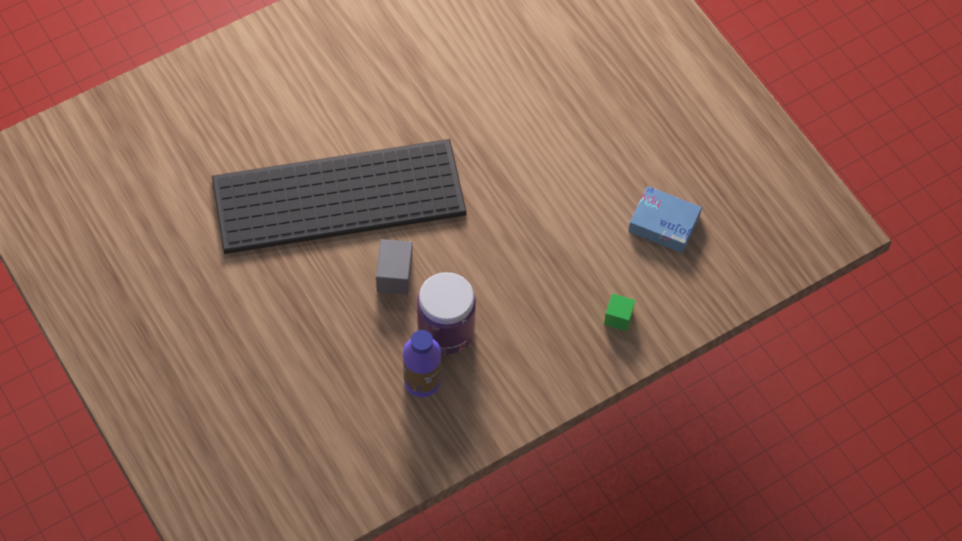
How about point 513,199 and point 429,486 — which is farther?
point 513,199

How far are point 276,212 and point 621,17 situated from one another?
0.636 m

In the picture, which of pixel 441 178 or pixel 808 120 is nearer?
pixel 441 178

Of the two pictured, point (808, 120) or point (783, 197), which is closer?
point (783, 197)

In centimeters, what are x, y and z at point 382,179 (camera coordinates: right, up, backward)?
(-14.5, 13.5, -293.5)

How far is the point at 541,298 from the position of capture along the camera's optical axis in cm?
286.2

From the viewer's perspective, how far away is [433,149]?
2963 mm

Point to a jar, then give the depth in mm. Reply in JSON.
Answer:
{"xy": [447, 311], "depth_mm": 2731}

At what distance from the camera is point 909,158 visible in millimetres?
3861

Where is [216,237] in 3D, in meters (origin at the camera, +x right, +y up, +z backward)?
(-0.386, 0.049, -2.901)

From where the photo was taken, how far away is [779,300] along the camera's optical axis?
112.93 inches

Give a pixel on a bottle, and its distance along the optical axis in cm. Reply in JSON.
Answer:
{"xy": [422, 364], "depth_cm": 270.2}

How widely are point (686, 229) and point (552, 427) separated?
36.4 centimetres

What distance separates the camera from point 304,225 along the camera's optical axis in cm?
289.8

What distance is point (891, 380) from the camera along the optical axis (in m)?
3.624

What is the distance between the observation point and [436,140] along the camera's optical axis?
2976 mm

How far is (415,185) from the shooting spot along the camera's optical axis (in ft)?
9.629

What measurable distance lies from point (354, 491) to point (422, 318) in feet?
0.838

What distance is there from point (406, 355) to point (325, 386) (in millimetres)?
148
